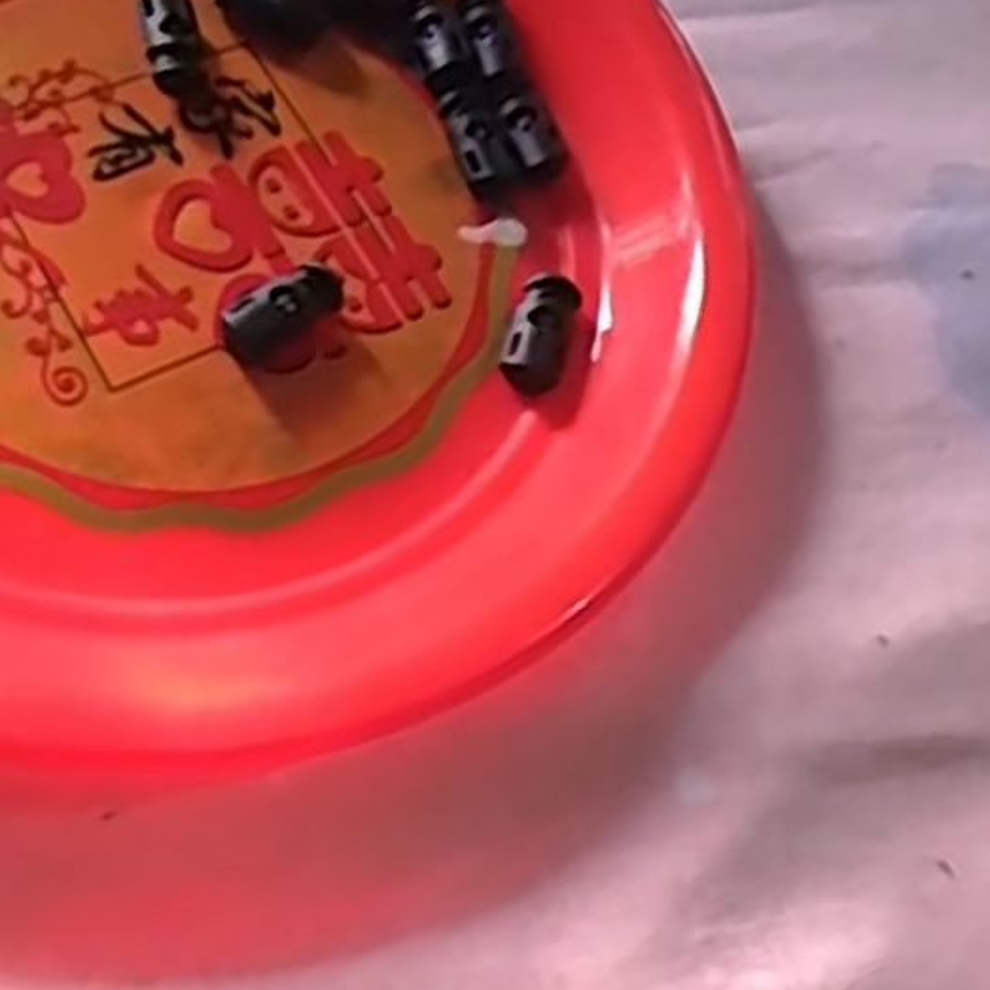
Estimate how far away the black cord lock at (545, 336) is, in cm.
32.2
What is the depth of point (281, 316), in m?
0.305
